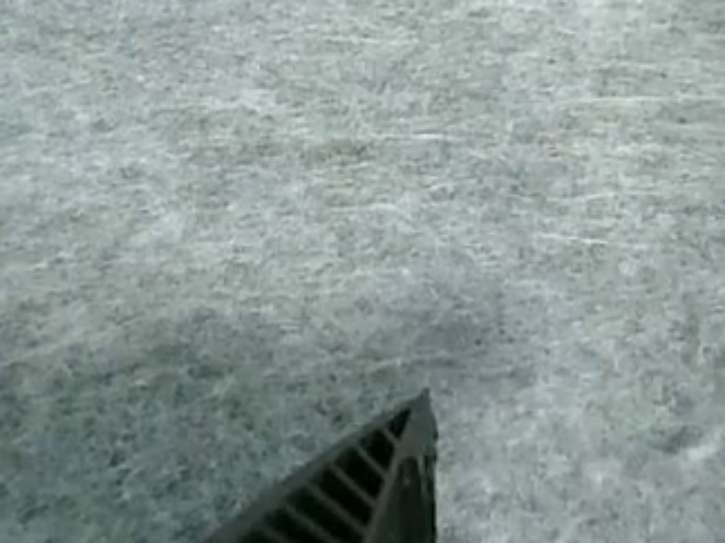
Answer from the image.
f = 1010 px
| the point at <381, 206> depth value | 7.9 in. |
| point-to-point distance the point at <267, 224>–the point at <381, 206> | 0.9 in. |
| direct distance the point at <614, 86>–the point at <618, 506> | 3.7 in. |
